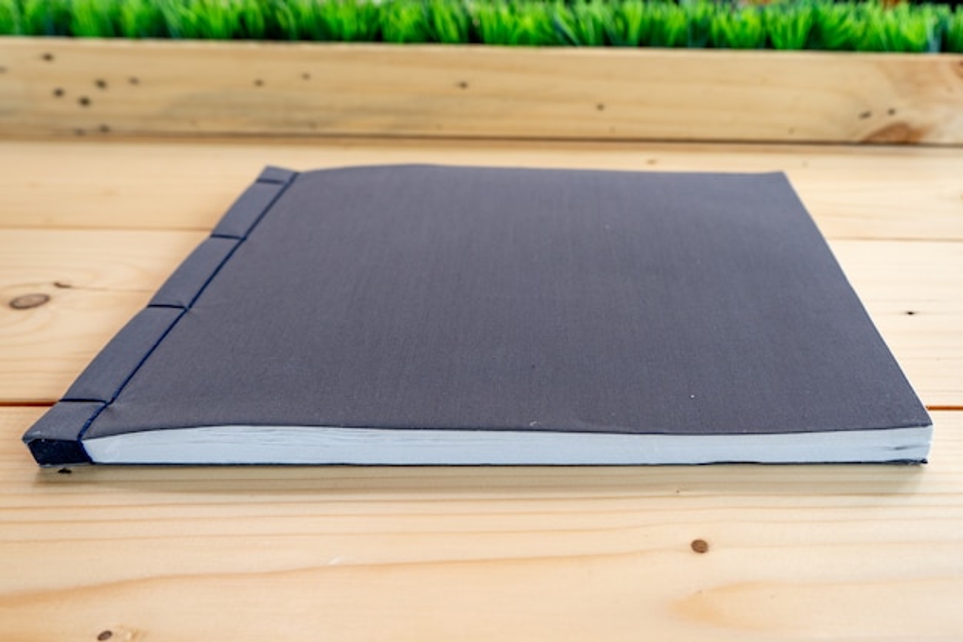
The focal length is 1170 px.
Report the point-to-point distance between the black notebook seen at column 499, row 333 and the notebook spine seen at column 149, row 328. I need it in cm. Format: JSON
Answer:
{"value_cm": 9.8}
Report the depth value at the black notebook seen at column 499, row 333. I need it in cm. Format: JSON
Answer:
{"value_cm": 31.5}
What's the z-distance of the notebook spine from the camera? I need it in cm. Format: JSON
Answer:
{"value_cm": 32.5}
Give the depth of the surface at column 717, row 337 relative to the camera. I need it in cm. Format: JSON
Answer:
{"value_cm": 31.4}
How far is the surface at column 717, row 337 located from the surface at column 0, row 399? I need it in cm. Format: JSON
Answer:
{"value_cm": 19.6}
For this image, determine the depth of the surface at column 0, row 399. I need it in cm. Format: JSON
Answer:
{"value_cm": 31.9}
